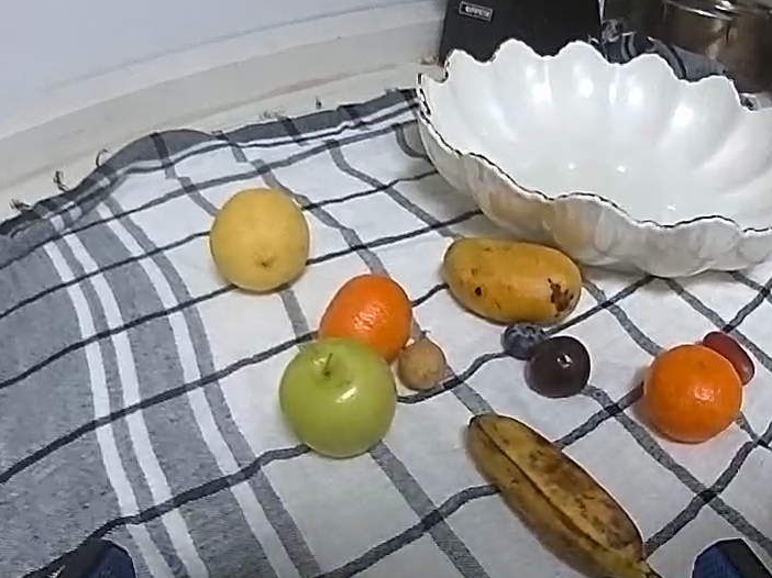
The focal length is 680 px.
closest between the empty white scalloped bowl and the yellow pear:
yellow pear
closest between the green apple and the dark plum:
green apple
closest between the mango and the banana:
banana
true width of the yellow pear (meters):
0.054
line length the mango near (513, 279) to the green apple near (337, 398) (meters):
0.119
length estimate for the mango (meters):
0.073
